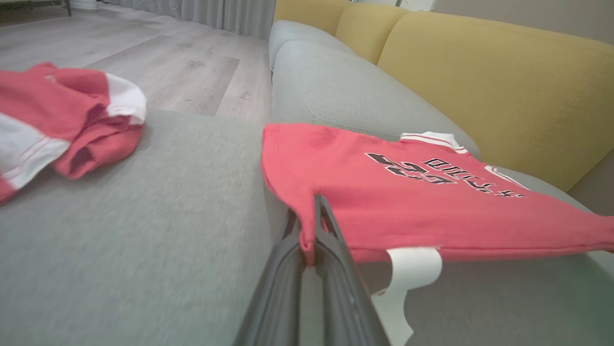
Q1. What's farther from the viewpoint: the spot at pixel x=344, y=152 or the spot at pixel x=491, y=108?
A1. spot at pixel x=491, y=108

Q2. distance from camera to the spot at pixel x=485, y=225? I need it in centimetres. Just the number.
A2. 14.7

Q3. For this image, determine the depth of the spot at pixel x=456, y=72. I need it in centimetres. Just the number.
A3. 87.6

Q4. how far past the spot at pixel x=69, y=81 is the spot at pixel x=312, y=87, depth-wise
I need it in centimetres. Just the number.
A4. 45.5

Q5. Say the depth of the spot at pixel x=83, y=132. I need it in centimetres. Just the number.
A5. 18.7

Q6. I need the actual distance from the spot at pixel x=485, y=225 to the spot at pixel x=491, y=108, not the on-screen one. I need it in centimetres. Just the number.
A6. 75.5

